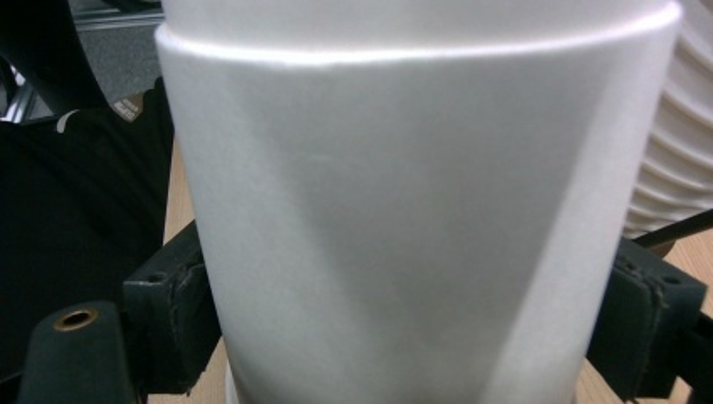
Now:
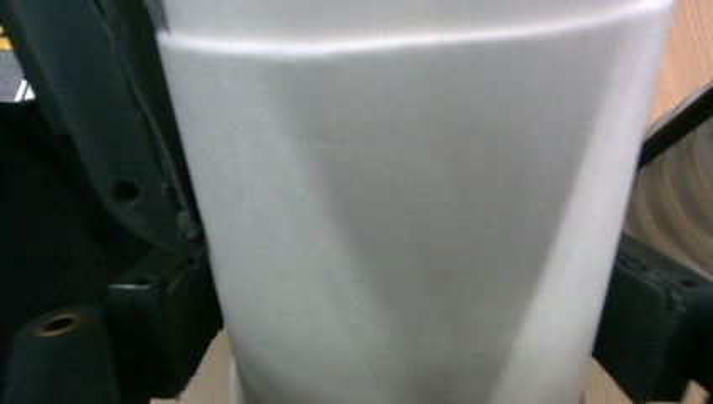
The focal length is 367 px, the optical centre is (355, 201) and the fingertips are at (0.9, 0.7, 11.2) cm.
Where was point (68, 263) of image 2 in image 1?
[68, 249]
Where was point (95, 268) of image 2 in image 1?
[96, 255]
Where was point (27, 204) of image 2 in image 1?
[27, 198]
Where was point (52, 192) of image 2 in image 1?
[49, 189]
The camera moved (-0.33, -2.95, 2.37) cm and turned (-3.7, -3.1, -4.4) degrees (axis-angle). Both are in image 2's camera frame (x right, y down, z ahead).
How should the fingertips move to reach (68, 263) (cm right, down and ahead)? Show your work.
Match in image 1: (68, 249)
Lens distortion: small
With the camera's turn undone = (68, 249) rotated by (3.7, 3.1, 4.4) degrees = (98, 203)
Disparity in y = 203 - 263 = -60 px
Pixels from centre = 203 - 201 = 2 px
Depth = (focal length * move down - pixels from centre * move ahead) / disparity = (367 * (-2.95) - 2 * 2.37) / (-60) = (-1082.65 - 4.74) / (-60) = -1087.39 / (-60) = 18.1 cm
Right of the camera ≈ -14.4 cm
Down from the camera ≈ 3.1 cm
From the fingertips = (right, down, depth) - fingertips = (-14.4, 3.1, 18.1) - (0.9, 0.7, 11.2) = (-15.3, 2.4, 6.9) cm
If I closed now, would that point be between the fingertips? no
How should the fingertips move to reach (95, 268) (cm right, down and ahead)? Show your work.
Match in image 1: (96, 255)
Lens distortion: small
With the camera's turn undone = (96, 255) rotated by (3.7, 3.1, 4.4) degrees = (124, 211)
Disparity in y = 211 - 268 = -57 px
Pixels from centre = 211 - 201 = 10 px
Depth = (focal length * move down - pixels from centre * move ahead) / disparity = (367 * (-2.95) - 10 * 2.37) / (-57) = (-1082.65 - 23.7) / (-57) = -1106.35 / (-57) = 19.4 cm
Right of the camera ≈ -14.0 cm
Down from the camera ≈ 3.6 cm
From the fingertips = (right, down, depth) - fingertips = (-14.0, 3.6, 19.4) - (0.9, 0.7, 11.2) = (-14.9, 2.9, 8.2) cm
If I closed now, would that point be between the fingertips? no
